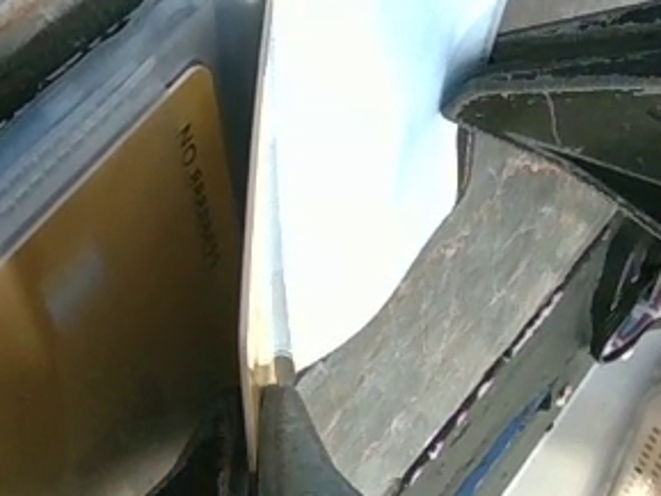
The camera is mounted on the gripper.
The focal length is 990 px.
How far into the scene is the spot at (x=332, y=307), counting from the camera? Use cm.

18.3

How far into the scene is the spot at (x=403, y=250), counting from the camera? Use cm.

19.8

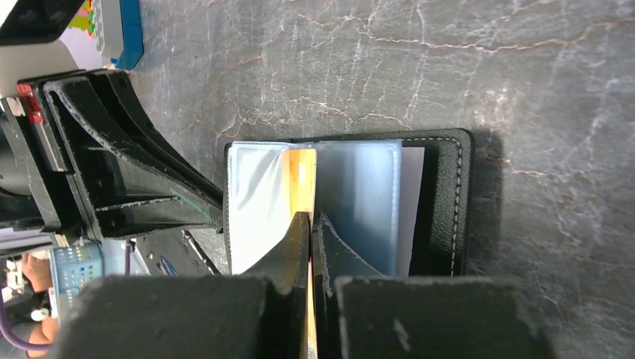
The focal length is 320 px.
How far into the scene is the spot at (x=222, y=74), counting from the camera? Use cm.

23.6

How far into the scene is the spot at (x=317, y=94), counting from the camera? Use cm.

16.2

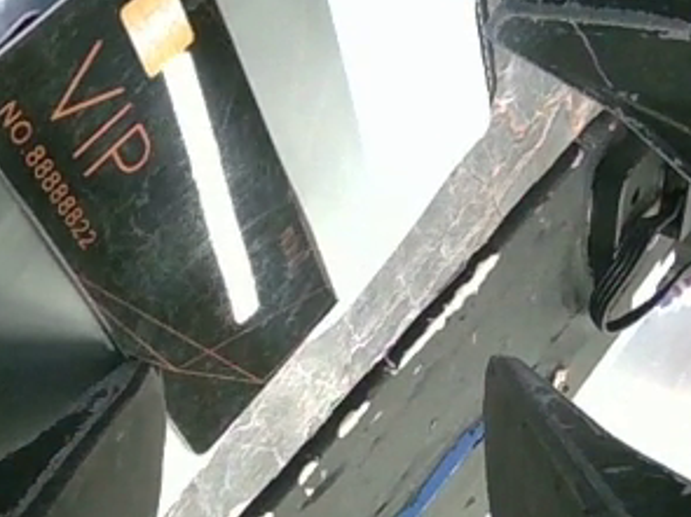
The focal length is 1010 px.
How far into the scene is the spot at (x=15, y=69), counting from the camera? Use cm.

10.9

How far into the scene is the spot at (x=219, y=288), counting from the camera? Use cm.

15.5

